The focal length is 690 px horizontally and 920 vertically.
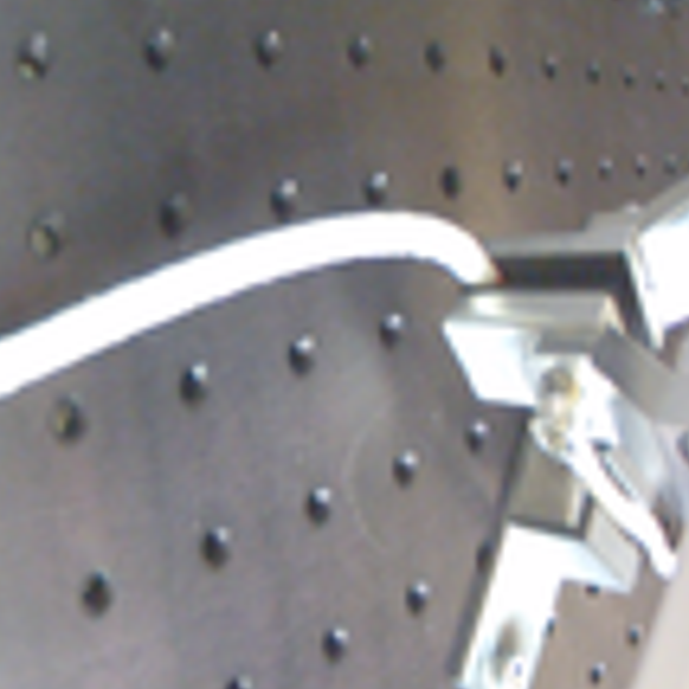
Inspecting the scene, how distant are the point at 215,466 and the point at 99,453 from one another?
0.078 feet

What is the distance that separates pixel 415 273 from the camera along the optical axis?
164 millimetres

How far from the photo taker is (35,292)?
0.369ft

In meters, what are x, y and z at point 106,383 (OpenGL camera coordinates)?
(-0.043, -0.005, -0.120)

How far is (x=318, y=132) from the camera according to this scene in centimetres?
14.8

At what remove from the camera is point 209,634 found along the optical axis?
0.131 m

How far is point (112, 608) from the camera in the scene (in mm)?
120

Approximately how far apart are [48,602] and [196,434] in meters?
0.037

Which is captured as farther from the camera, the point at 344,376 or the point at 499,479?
the point at 499,479

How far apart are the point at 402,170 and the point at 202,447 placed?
6.9 centimetres

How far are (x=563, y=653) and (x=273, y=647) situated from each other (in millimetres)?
106

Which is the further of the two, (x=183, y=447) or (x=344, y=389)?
(x=344, y=389)

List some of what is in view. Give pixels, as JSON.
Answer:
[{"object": "cable", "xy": [222, 267]}]

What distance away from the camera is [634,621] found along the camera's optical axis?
0.225 m

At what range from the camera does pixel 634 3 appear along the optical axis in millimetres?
232

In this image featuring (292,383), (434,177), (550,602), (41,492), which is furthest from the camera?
(550,602)

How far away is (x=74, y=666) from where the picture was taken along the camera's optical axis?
115 mm

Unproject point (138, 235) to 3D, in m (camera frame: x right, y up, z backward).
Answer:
(-0.039, 0.015, -0.124)
